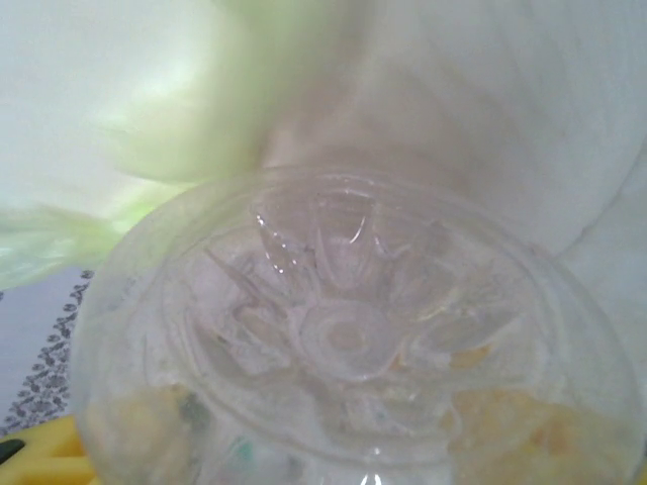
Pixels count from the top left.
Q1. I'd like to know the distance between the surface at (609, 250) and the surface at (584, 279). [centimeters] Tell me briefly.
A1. ~1.7cm

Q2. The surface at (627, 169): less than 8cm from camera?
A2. No

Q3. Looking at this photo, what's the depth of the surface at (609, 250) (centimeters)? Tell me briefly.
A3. Maybe 18.6cm.

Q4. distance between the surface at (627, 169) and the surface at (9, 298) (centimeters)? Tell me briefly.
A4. Estimated: 59.1cm.

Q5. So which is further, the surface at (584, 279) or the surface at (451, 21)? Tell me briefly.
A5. The surface at (451, 21).

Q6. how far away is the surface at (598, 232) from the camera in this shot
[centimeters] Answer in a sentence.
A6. The camera is 19.1cm from the surface at (598, 232).

